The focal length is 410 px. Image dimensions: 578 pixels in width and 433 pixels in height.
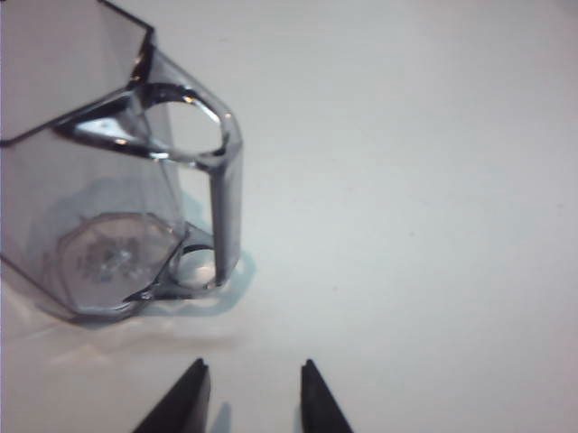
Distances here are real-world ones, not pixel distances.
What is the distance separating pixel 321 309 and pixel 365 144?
0.116 m

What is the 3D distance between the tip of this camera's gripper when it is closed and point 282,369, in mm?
74

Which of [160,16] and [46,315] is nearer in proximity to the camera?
[46,315]

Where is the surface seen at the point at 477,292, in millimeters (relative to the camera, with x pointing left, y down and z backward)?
(-85, 36, -192)

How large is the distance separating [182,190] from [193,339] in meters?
0.085

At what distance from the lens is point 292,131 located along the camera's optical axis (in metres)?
0.259

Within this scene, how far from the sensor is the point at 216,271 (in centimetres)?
18.9

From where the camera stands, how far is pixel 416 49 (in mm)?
330

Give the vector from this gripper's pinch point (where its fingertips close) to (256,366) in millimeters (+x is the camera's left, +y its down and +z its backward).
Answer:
(6, 24, -70)

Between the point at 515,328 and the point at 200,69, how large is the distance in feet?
0.837

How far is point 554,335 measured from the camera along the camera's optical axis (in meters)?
0.180

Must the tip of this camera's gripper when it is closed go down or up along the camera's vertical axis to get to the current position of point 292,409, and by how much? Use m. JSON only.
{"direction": "down", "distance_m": 0.037}

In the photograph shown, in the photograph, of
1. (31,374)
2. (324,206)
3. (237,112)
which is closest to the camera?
(31,374)

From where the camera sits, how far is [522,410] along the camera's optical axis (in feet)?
0.524

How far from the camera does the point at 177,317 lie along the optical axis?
177mm

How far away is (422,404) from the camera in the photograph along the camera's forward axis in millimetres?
159

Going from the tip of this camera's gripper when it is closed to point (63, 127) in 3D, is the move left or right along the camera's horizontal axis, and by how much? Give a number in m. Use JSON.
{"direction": "left", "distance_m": 0.045}

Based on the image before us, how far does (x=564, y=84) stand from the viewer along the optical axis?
0.309 meters

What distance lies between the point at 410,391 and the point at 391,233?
0.078 m

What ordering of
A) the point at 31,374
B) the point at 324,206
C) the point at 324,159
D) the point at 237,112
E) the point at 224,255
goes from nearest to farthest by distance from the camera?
the point at 31,374 → the point at 224,255 → the point at 324,206 → the point at 324,159 → the point at 237,112

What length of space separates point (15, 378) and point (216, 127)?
16.5 centimetres

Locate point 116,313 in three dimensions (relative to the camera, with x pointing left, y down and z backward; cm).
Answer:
(7.6, 4.2, -17.6)

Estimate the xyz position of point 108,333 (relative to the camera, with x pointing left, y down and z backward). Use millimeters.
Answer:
(77, 49, -171)

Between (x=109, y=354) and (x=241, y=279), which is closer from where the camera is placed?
(x=109, y=354)

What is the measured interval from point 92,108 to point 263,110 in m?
0.180

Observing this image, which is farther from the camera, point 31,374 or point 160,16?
point 160,16

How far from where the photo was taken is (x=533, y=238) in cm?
21.4
